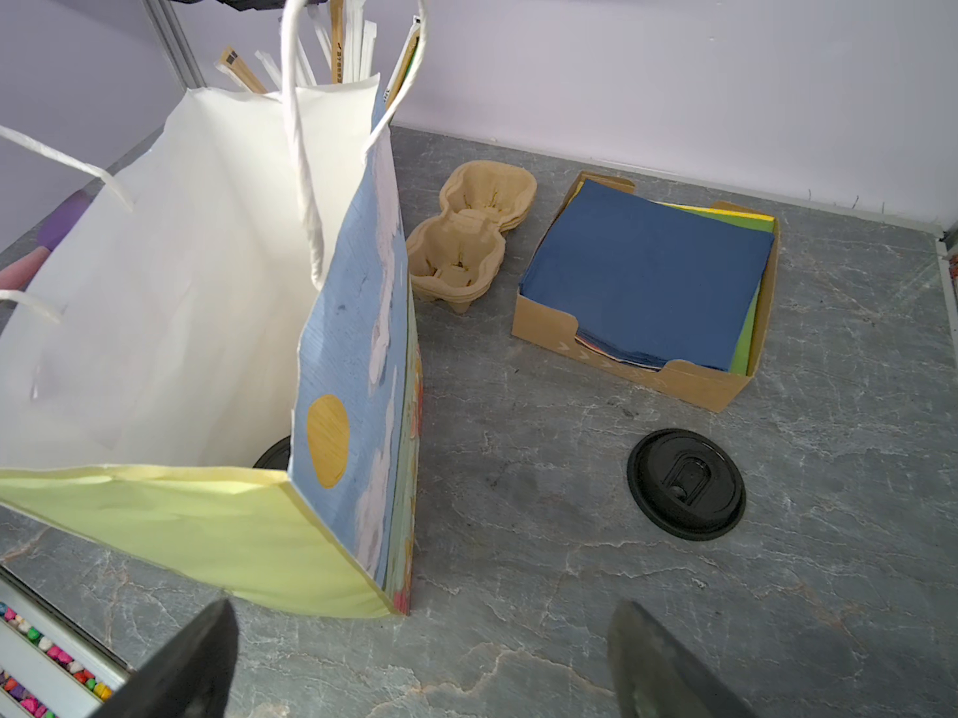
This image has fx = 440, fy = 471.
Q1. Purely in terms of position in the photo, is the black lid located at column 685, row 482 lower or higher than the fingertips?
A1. higher

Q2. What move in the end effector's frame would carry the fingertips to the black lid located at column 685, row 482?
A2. right: 22.0 cm, then down: 14.7 cm, then forward: 22.1 cm

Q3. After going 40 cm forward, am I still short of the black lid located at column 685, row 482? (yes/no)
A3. no

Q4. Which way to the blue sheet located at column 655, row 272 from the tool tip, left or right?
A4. right

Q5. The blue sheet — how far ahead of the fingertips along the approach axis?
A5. 37.2 cm

